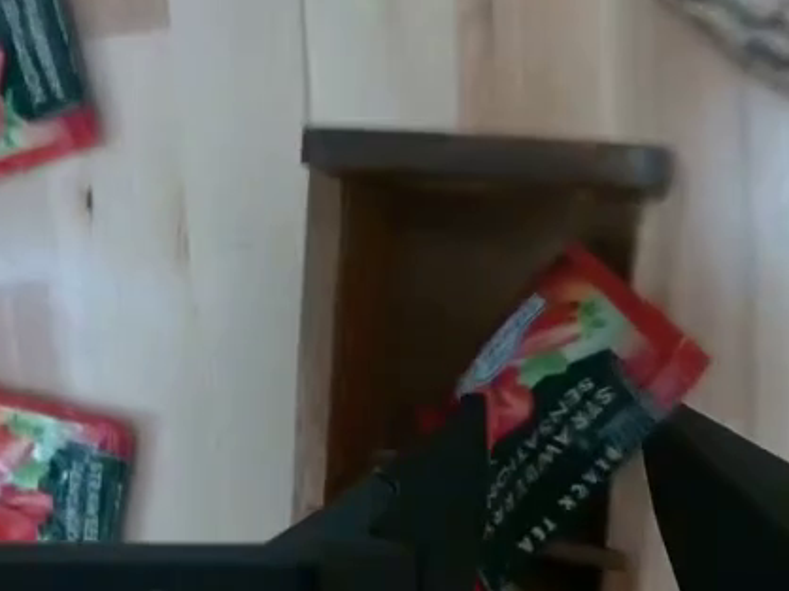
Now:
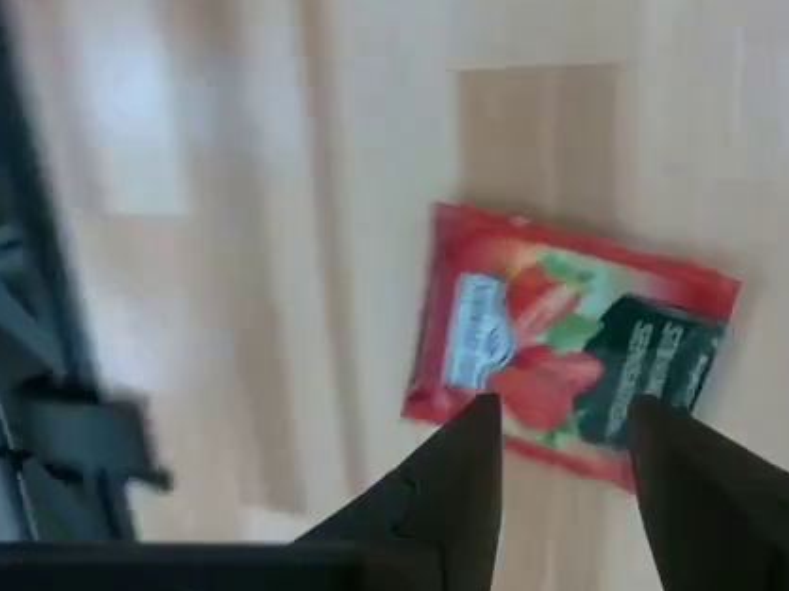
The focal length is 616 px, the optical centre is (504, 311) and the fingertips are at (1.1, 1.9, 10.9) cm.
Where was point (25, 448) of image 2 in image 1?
out of view
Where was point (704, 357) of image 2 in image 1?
[120, 485]
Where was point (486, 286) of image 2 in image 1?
out of view
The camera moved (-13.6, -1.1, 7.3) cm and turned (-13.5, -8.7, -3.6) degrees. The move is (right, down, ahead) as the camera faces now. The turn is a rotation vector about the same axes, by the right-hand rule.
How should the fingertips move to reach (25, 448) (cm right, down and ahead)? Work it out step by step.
Match in image 1: out of view, so can't triangulate
Depth by eye ≈ 22.4 cm
Right of the camera ≈ -17.7 cm
Down from the camera ≈ 5.0 cm
From the fingertips = (right, down, depth) - fingertips = (-17.7, 5.0, 22.4) - (1.1, 1.9, 10.9) = (-18.8, 3.1, 11.5) cm
Between the fingers? no
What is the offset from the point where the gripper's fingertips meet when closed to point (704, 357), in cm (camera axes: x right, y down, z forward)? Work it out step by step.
Match in image 1: (120, 485)
Lens distortion: small
Without the rotation = (120, 485) rotated by (13.5, 8.7, 3.6) degrees = (245, 309)
Parallax in x = 245 - 704 = -459 px
Pixels from centre = 245 - 504 = -259 px
Depth = (focal length × move right - pixels from centre × move ahead) / parallax = (616 × (-13.6) - (-259) × 7.3) / (-459) = (-8377.6 - (-1890.7)) / (-459) = -6486.9 / (-459) = 14.1 cm
Right of the camera = (x - centre x) × depth / focal length = (704 - 504) × 14.1 / 616 = 4.6 cm
Down from the camera = (y - centre y) × depth / focal length = (357 - 311) × 14.1 / 616 = 1.1 cm
From the fingertips = (right, down, depth) - fingertips = (4.6, 1.1, 14.1) - (1.1, 1.9, 10.9) = (3.5, -0.8, 3.2) cm
Between the fingers? no
